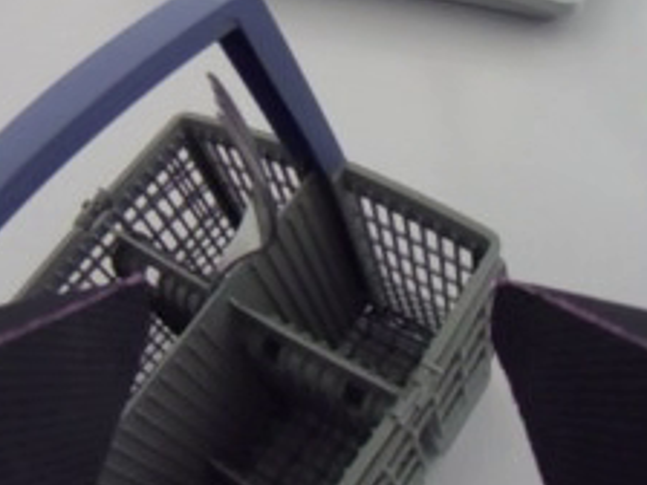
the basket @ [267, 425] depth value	0.28 m
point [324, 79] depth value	0.43 m
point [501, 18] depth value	0.43 m
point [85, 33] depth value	0.54 m
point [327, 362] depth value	0.21 m
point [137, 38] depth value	0.15 m
